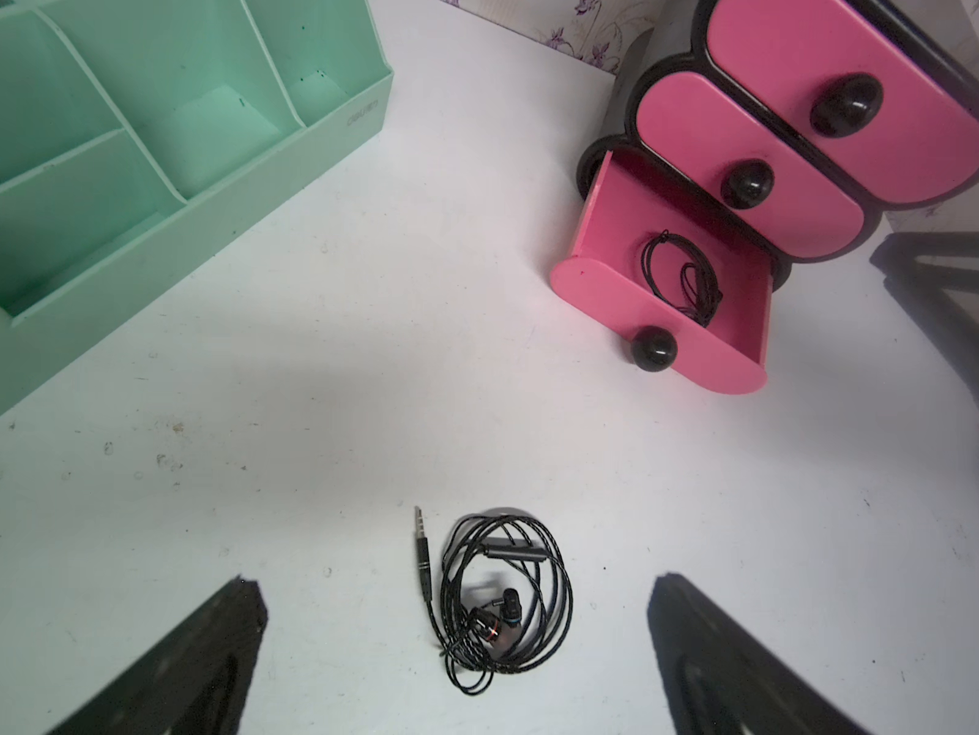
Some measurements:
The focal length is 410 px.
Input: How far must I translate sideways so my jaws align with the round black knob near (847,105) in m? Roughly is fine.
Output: 0.21 to the right
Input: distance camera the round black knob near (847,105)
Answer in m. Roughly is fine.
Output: 0.22
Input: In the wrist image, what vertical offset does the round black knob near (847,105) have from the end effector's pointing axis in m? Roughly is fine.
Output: 0.10 up
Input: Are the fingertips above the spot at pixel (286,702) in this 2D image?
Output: yes
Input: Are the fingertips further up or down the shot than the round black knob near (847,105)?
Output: down
